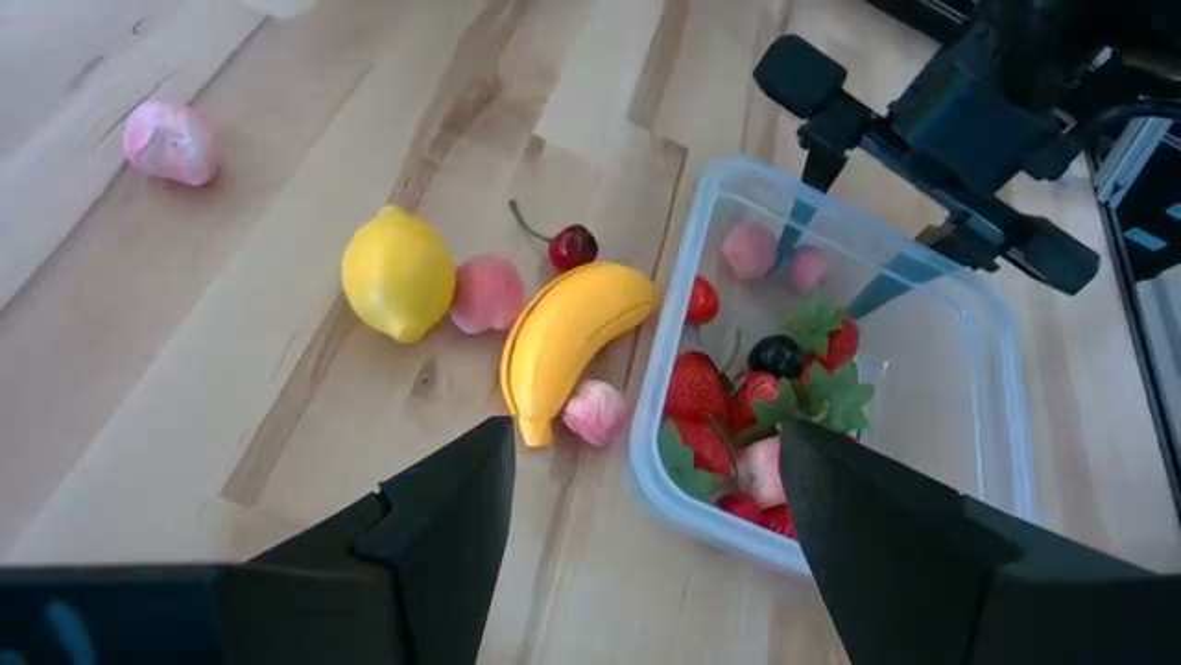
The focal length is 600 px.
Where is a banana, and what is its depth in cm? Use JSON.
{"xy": [600, 298], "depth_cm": 26.0}
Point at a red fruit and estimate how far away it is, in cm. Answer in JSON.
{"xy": [694, 403], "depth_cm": 25.7}
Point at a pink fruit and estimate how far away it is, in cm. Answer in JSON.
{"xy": [489, 287], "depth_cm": 24.9}
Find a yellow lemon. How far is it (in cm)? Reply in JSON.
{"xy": [395, 265], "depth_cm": 22.6}
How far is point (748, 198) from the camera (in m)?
0.281
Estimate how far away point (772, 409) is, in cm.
26.1
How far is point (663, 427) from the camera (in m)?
0.245
